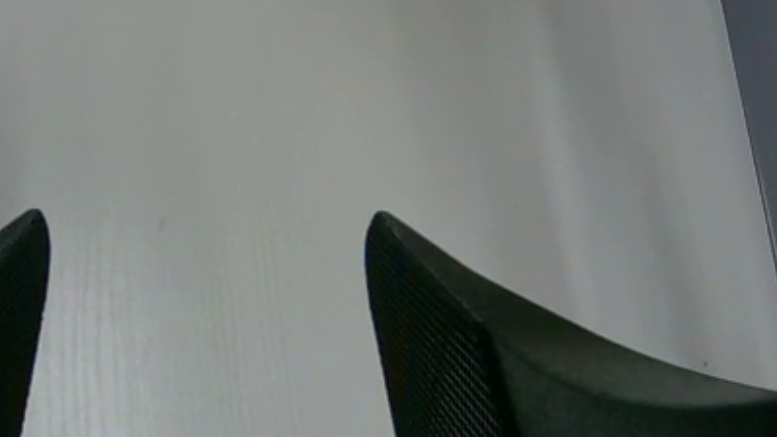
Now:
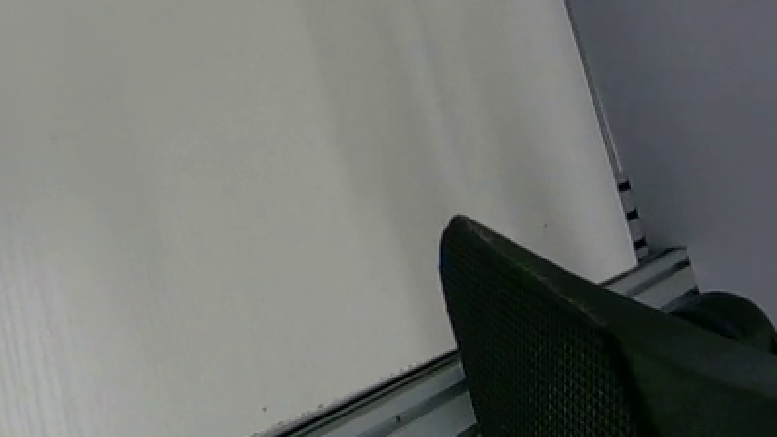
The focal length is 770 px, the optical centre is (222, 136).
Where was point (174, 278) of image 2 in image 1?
[286, 402]
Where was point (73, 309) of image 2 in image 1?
[163, 435]
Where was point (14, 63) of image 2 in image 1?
[130, 122]
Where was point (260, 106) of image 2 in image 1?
[403, 195]
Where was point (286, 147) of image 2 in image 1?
hidden
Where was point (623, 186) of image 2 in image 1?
out of view
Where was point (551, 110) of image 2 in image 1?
[719, 222]
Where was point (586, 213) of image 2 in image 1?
[750, 349]
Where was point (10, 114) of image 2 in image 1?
[118, 184]
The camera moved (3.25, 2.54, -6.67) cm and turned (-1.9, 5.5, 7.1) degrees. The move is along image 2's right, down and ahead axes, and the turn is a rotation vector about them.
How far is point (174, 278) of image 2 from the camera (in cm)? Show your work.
Match in image 1: (286, 402)
Lens distortion: small
Corrected for the turn = (286, 402) rotated by (1.9, -5.5, -7.1) degrees = (242, 367)
Parallax in y = 367 - 278 = 89 px
Pixels from centre = 367 - 136 = 231 px
Depth = (focal length * move down - pixels from centre * move ahead) / parallax = (770 * 2.54 - 231 * (-6.67)) / 89 = (1955.8 - (-1540.77)) / 89 = 3496.57 / 89 = 39.3 cm
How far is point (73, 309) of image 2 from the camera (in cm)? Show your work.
Match in image 1: (163, 435)
Lens distortion: small
Corrected for the turn = (163, 435) rotated by (1.9, -5.5, -7.1) degrees = (125, 418)
Parallax in y = 418 - 309 = 109 px
Pixels from centre = 418 - 136 = 282 px
Depth = (focal length * move down - pixels from centre * move ahead) / parallax = (770 * 2.54 - 282 * (-6.67)) / 109 = (1955.8 - (-1880.94)) / 109 = 3836.74 / 109 = 35.2 cm
